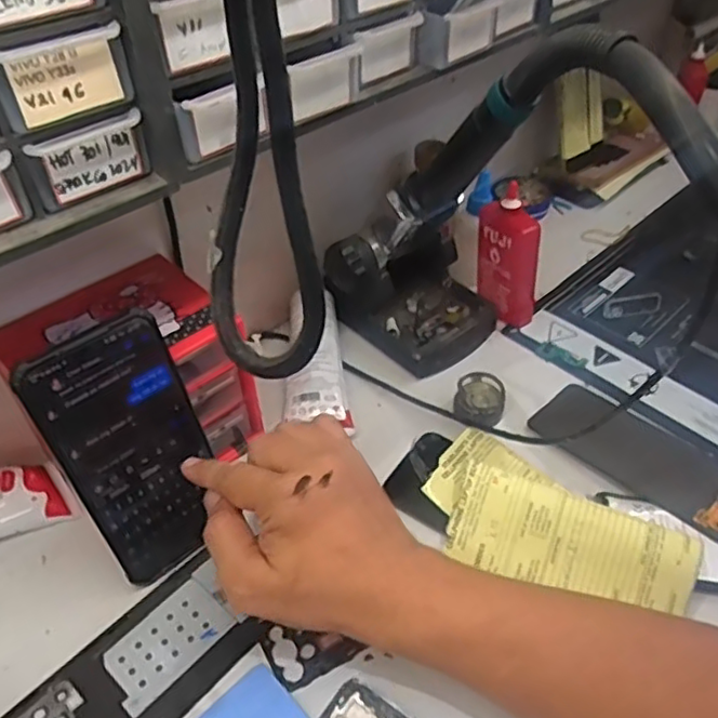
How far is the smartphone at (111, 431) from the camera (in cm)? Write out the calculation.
Edges: (71, 340), (182, 564)
Physical size across the view ≈ 14.4 cm
Size in the image = sqrt((182 - 71)^2 + (564 - 340)^2) = 250 px
Focal length ≈ 670 px
Depth = focal length * physical size / size in the image = 670 * 14.4 / 250 = 38.6 cm
